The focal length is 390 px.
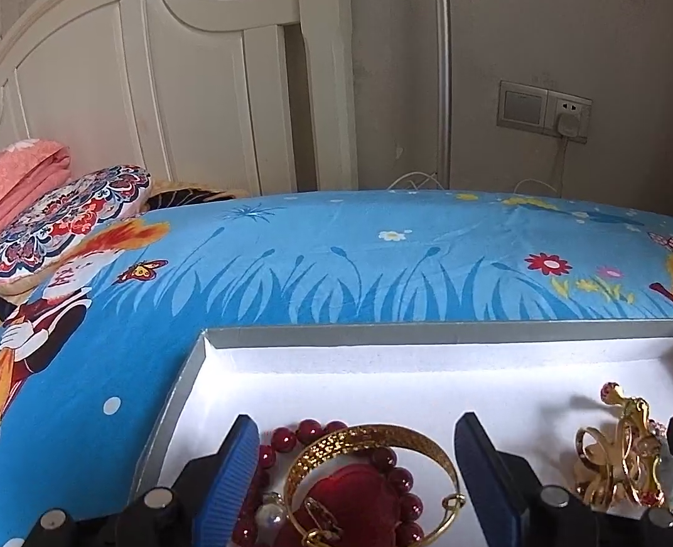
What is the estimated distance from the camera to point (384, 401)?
0.560 feet

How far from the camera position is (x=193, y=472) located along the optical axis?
0.077 meters

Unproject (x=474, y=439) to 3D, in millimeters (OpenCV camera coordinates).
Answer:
(38, 45, 94)

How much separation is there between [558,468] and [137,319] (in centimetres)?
27.0

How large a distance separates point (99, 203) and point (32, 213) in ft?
0.685

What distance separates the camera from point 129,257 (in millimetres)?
318

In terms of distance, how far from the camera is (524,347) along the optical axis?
6.90 inches

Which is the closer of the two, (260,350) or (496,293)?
(260,350)

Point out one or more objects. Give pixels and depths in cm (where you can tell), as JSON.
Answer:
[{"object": "bangle", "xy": [373, 494]}, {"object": "tray", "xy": [422, 335], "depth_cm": 17.8}]

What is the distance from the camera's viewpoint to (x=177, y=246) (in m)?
0.322

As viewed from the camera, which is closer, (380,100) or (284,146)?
(380,100)

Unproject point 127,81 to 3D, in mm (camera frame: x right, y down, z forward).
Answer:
(-491, -468, 738)

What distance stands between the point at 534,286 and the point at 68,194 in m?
0.764

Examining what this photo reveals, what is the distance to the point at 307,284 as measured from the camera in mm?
269

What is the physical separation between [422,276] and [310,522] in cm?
19.2

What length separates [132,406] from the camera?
187 millimetres

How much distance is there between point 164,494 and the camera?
0.213 ft
